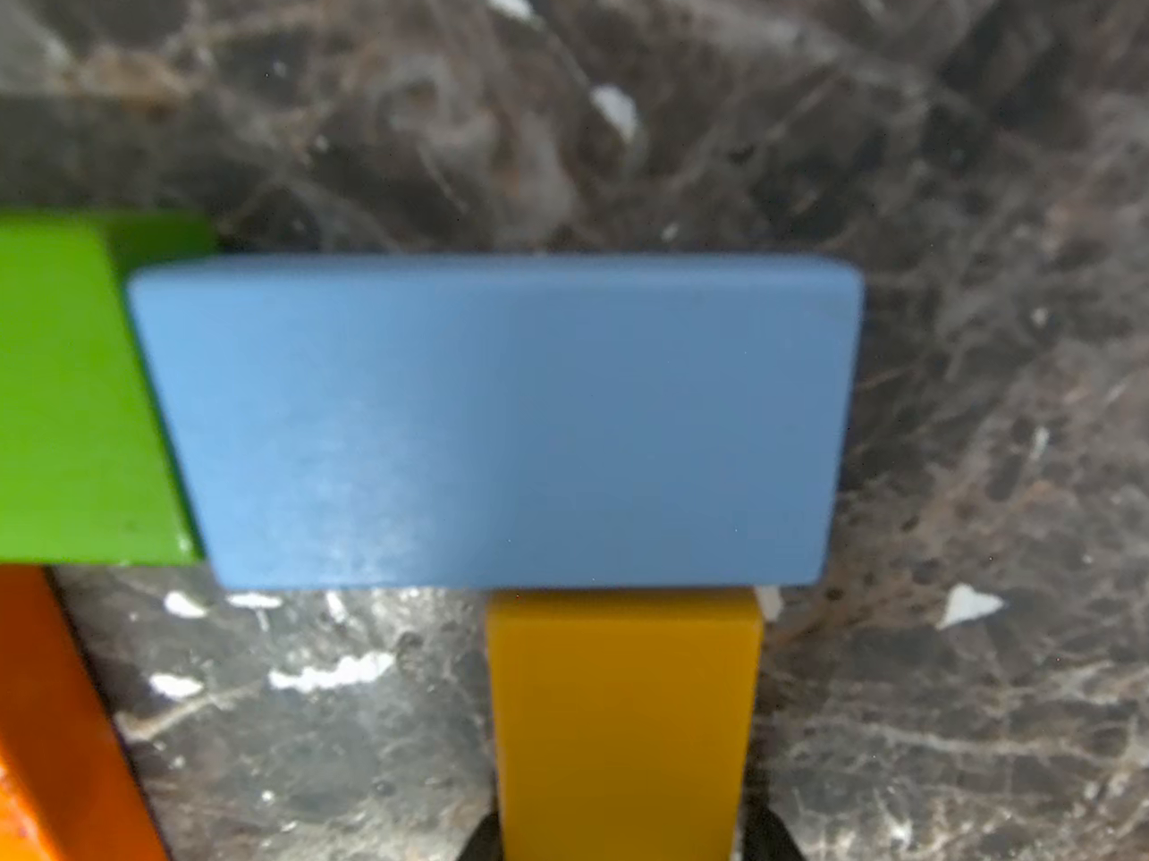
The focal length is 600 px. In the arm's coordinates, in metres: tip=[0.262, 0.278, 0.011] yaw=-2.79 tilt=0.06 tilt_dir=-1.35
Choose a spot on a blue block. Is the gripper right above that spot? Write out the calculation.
Blue block: pixel (507, 420)
Going straight down, the gripper lands at: (628, 829)
Error right in the picture: about -0.010 m
Error up in the picture: about 0.068 m
Picture right, in the arm's axes = (cos(yaw), sin(yaw)) = (cos(-2.79), sin(-2.79)) = (-0.939, -0.344)
Picture up, in the arm's axes = (-sin(yaw), cos(yaw)) = (0.344, -0.939)
Move = error right * picture right + error up * picture up = -0.010 * (-0.939, -0.344) + 0.068 * (0.344, -0.939) = (0.033, -0.060) m
Target = tip + move = (0.262, 0.278) + (0.033, -0.060) = (0.295, 0.218) m
Distance to move = sqrt(0.033^2 + (-0.060)^2) = 0.068 m
Lined up (within 0.02 m)? 0.068 >= 0.02, so no
